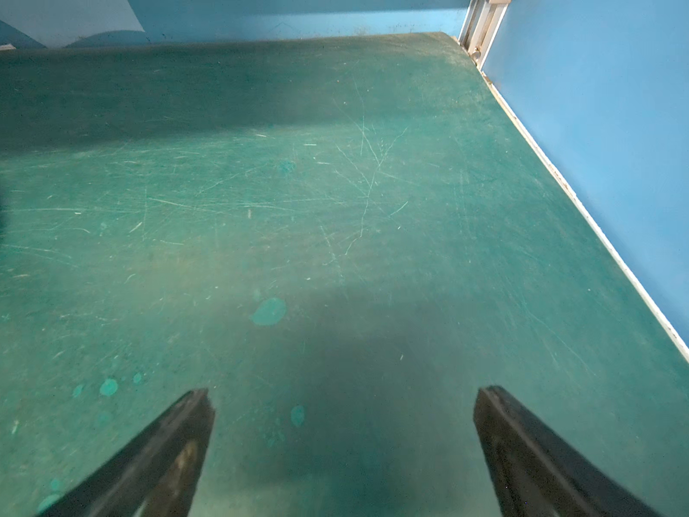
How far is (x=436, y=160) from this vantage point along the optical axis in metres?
0.250

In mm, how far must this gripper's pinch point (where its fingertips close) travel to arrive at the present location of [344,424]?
68

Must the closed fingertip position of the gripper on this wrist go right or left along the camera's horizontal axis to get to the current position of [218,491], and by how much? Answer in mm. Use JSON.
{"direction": "left", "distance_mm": 57}

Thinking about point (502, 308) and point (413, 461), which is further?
point (502, 308)

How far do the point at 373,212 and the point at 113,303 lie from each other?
177 millimetres

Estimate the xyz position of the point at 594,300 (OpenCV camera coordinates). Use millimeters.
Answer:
(169, 26, 201)

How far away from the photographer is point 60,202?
201 mm

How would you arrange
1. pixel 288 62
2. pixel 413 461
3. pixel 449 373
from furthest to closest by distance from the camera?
pixel 288 62 > pixel 449 373 > pixel 413 461

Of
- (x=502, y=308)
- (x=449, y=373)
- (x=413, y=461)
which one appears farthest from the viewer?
(x=502, y=308)

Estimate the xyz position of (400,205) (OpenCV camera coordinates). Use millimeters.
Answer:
(43, -39, 224)

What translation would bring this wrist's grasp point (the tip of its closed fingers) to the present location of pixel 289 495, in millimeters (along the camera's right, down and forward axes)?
(-25, 57, 42)

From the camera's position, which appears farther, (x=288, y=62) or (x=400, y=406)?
(x=288, y=62)

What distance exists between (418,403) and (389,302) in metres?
0.055

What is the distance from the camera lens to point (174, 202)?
0.687 feet

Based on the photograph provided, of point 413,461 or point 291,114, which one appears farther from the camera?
point 291,114

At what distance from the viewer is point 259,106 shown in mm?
266

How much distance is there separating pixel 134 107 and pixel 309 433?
0.292 meters

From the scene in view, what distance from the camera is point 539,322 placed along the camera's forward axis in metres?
0.190

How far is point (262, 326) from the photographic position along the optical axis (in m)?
0.174

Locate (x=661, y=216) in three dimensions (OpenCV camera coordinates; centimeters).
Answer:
(25.0, -3.1, 23.0)

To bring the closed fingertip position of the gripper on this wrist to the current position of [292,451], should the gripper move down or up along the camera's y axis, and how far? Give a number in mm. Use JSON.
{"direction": "down", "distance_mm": 44}

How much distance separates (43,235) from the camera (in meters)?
0.189

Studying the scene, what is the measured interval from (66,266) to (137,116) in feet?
0.458

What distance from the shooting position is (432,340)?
0.179m

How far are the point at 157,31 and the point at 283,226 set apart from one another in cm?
28.1

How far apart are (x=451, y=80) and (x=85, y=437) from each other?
39.3cm

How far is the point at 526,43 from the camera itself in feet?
1.078
